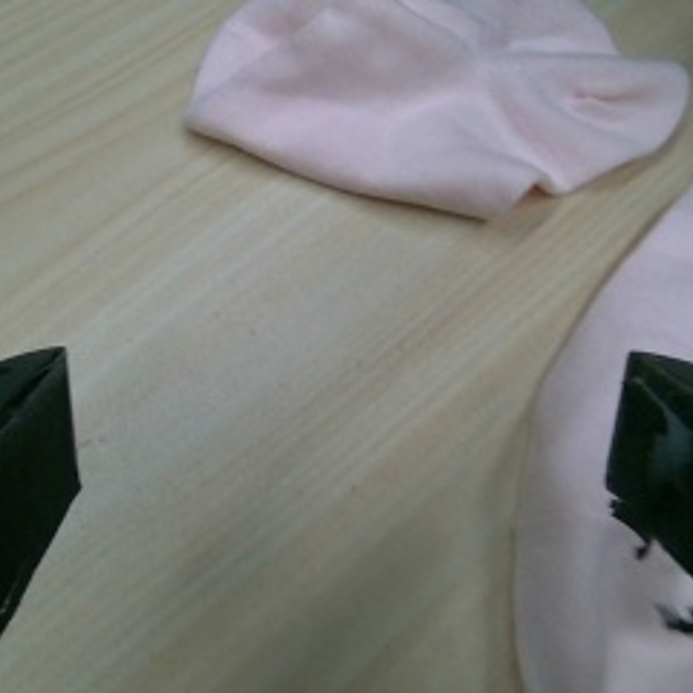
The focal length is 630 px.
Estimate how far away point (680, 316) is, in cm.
14.4
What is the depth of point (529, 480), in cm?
13.6
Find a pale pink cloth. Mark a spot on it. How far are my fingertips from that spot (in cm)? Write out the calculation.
Where the fingertips would meet: at (339, 388), depth ≈ 11.4 cm
Pale pink cloth: at (440, 105), depth ≈ 17.3 cm
Ahead = object depth − fingertip depth = 17.3 − 11.4 = 5.9 cm
Right of the fingertips ≈ 3.3 cm
Down from the fingertips ≈ -7.4 cm
Straight-line distance = √(ahead² + right² + down²) = √(5.9² + 3.3² + (-7.4)²) = 10.0 cm
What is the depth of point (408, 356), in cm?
14.9
